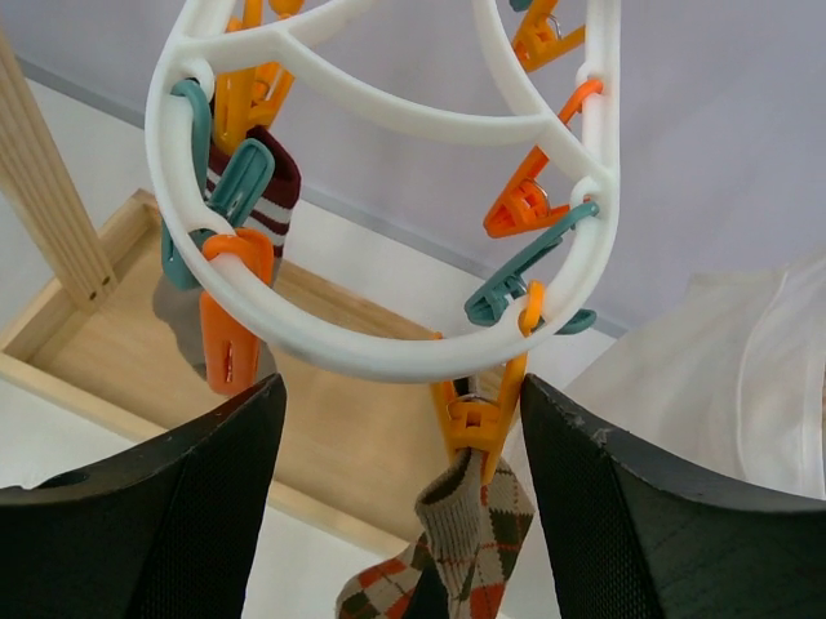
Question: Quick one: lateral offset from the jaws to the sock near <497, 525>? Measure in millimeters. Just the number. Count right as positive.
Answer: +44

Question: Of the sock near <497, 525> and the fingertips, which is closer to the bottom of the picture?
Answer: the sock near <497, 525>

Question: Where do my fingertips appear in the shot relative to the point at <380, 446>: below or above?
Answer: above

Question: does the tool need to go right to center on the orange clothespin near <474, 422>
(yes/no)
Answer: yes

